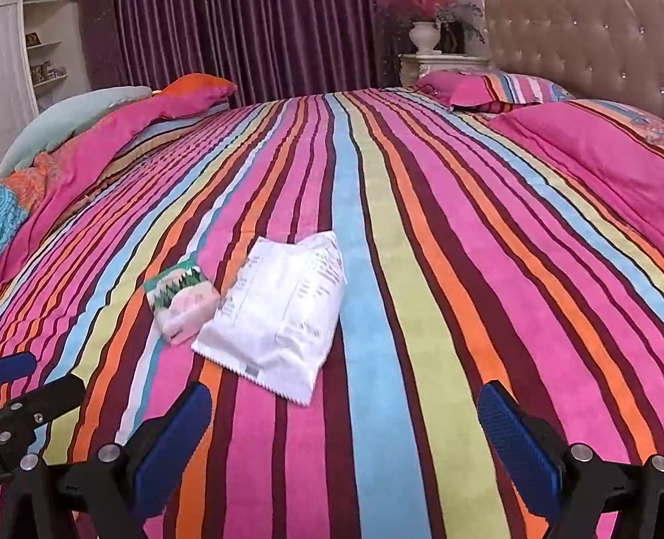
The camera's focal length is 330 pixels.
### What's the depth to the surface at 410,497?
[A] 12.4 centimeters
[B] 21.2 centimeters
[A] 12.4 centimeters

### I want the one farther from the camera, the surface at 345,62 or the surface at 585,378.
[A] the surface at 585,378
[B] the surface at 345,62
[B] the surface at 345,62

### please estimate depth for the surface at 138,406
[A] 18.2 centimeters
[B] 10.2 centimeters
[A] 18.2 centimeters

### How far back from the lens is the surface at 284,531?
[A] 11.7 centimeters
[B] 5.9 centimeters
[A] 11.7 centimeters

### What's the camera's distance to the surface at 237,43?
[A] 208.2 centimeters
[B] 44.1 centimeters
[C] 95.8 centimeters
[A] 208.2 centimeters

